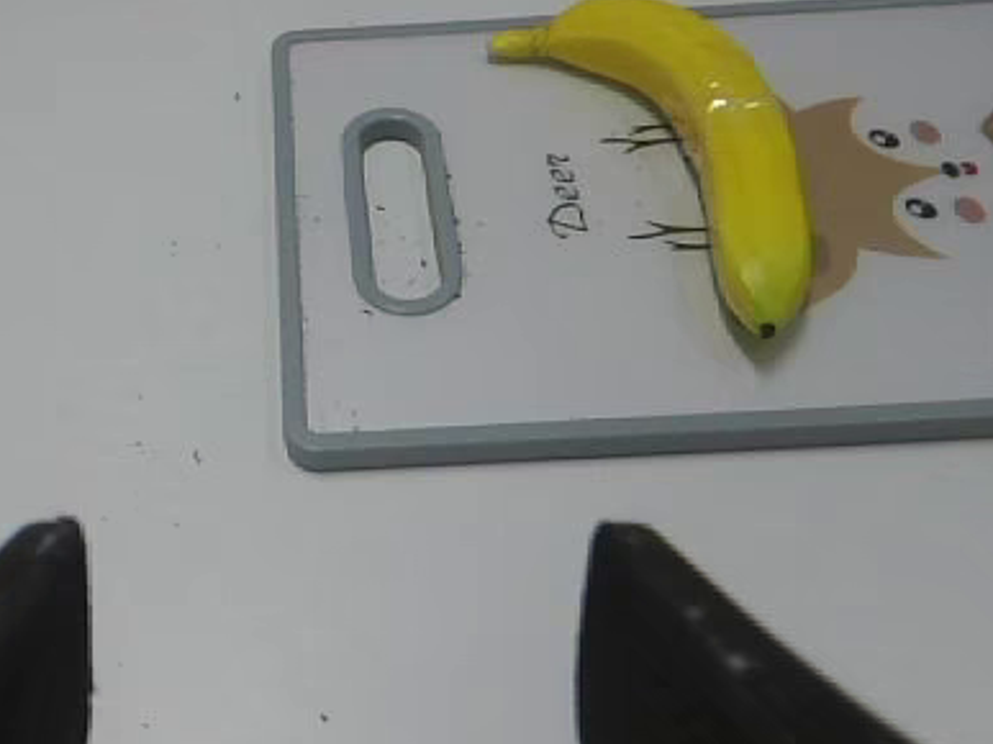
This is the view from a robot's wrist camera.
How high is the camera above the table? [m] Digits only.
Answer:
0.346
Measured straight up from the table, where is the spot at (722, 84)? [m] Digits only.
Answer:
0.038
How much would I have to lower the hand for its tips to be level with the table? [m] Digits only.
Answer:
0.235
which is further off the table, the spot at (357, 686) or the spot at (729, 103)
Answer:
spot at (729, 103)
